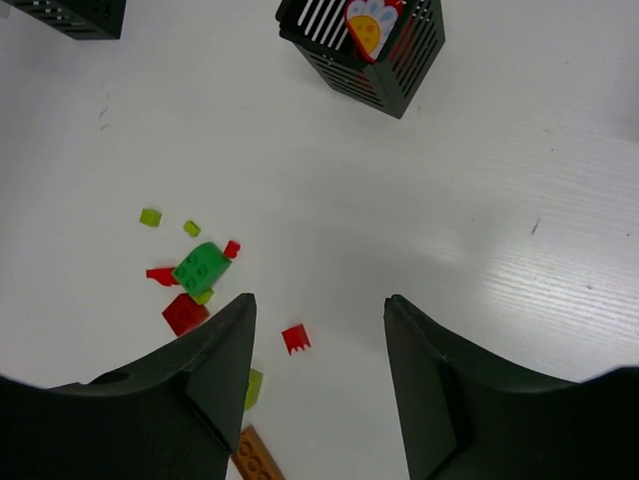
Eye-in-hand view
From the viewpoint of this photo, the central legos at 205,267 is 374 mm away.
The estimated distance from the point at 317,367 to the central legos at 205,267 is 141 mm.
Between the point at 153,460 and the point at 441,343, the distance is 65 mm.
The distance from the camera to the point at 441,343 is 95 mm.
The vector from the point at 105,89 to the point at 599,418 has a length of 545 mm.
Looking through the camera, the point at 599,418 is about 39 mm away.
